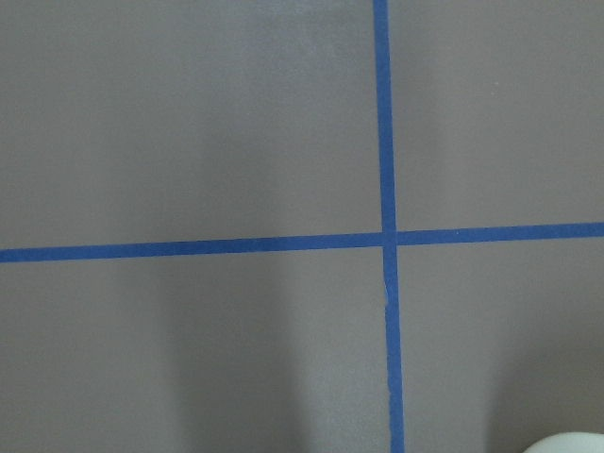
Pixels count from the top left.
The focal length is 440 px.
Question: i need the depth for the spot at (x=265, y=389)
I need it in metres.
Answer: ~0.318 m

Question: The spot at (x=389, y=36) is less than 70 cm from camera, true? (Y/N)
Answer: Y

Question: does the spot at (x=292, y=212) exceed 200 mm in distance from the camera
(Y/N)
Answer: Y

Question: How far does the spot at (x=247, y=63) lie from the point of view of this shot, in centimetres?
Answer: ~30.9 cm

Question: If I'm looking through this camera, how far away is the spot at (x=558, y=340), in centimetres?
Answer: ~30.7 cm

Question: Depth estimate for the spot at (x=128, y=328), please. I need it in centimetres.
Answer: ~32.0 cm

